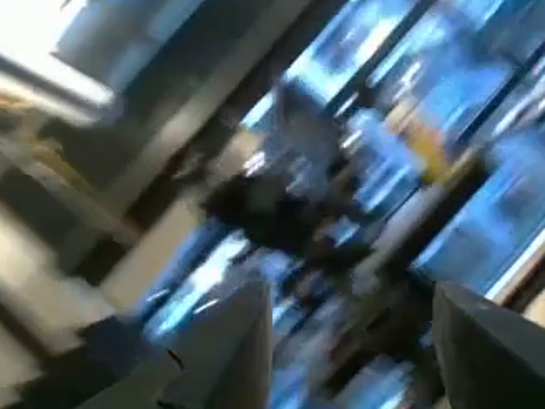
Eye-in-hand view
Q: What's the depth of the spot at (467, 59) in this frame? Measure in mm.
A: I'd estimate 3088mm.
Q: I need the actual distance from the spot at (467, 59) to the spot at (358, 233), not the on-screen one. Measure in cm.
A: I'd say 285.1cm.
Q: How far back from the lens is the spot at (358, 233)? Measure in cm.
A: The depth is 58.7cm.
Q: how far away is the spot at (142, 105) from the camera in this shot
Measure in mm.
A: Looks like 3359mm.
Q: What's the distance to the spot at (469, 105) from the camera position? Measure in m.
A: It's about 3.074m away.
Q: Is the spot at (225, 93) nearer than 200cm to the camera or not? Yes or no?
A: No
